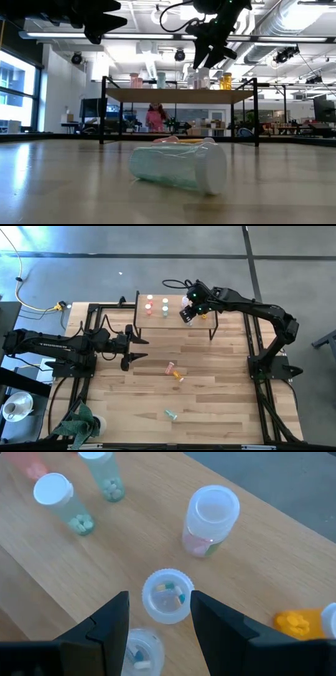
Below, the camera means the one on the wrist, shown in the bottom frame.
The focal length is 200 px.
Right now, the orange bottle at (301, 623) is 115 millimeters from the gripper tips.
